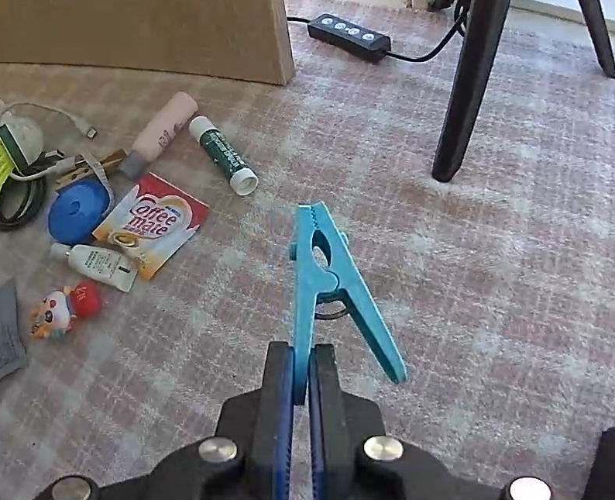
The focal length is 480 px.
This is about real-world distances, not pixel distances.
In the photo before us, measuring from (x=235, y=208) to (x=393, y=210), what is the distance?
9.3 cm

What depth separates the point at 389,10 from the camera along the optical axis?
340 mm

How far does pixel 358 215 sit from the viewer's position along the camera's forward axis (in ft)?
0.86

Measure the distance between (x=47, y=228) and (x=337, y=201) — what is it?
0.21m

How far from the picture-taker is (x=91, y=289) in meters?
0.26

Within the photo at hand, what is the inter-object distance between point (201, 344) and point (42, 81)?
33.3 cm

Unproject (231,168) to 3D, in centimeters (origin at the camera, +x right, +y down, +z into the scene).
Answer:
(-4.6, -4.9, 28.4)

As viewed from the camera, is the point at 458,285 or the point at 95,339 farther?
the point at 95,339

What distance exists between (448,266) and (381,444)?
17.2 centimetres

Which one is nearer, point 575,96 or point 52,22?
point 575,96

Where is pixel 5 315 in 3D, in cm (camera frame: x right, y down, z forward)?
(-20.7, 4.7, 27.8)

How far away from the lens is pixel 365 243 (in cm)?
25.5

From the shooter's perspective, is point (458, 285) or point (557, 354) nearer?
point (557, 354)

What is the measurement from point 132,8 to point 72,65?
0.426 feet

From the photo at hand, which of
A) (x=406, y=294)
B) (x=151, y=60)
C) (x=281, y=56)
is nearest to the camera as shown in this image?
(x=406, y=294)

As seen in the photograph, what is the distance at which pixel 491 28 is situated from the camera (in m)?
0.20

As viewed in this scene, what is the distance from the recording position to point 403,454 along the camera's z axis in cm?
7.7

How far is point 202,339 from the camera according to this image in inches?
9.77

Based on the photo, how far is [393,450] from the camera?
0.08 metres

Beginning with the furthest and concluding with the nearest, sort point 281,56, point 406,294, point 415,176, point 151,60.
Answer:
point 151,60 > point 281,56 > point 415,176 > point 406,294

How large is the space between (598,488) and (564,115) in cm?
22.1

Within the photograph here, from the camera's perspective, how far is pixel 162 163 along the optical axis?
0.31 m

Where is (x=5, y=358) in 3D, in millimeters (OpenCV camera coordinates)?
(-196, 73, 260)
